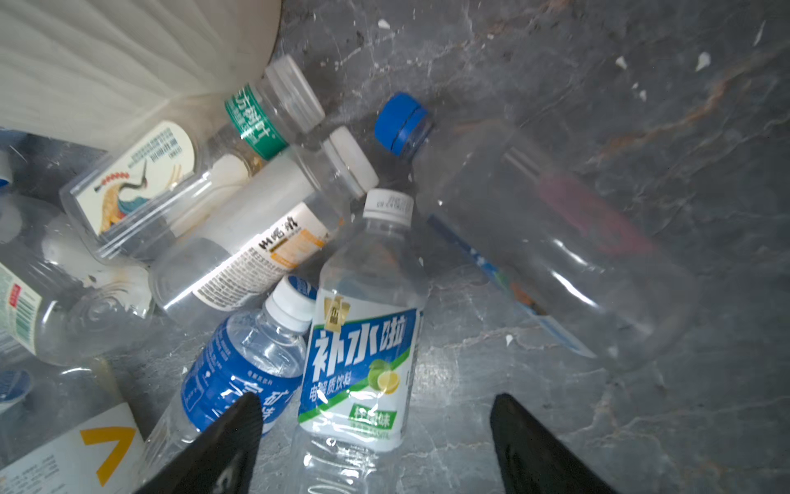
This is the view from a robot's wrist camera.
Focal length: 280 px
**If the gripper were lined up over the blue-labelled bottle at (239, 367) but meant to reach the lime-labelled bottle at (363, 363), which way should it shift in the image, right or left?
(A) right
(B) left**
(A) right

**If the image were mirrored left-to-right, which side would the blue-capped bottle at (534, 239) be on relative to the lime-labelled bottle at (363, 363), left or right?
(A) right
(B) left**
(B) left

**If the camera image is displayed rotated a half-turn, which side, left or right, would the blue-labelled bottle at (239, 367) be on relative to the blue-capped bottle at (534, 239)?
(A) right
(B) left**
(A) right

